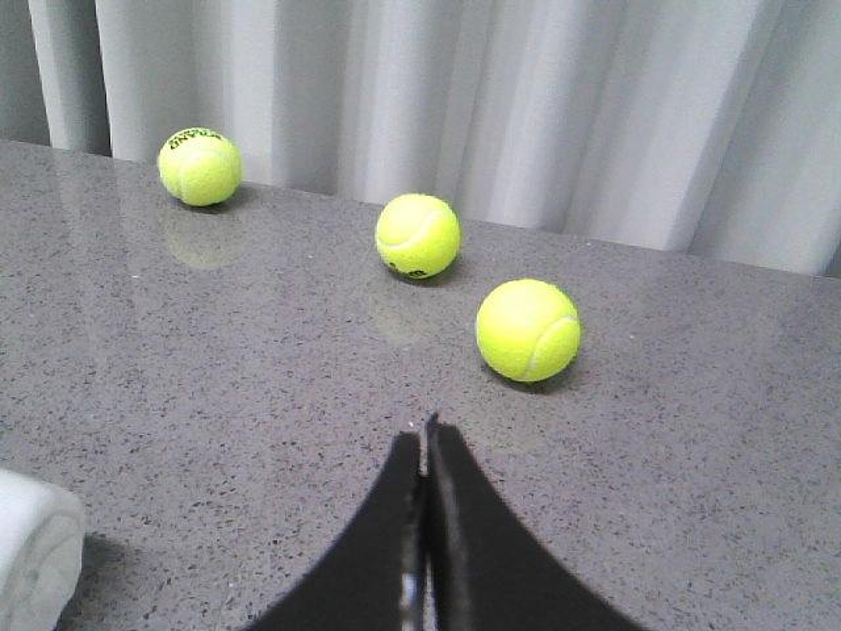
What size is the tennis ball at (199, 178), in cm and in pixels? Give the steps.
Real size ≈ 6.6 cm
Edge pixels: (199, 128), (199, 205)
Size in pixels = 205 − 128 = 77 px
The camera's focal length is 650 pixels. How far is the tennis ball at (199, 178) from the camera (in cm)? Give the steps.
Distance = focal length × real size / size in pixels = 650 × 6.6 / 77 = 55.7 cm
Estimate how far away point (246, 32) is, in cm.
57.9
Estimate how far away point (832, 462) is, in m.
0.403
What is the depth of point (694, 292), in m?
0.572
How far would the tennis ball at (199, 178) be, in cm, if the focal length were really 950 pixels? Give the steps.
Distance = focal length × real size / size in pixels = 950 × 6.6 / 77 = 81.4 cm
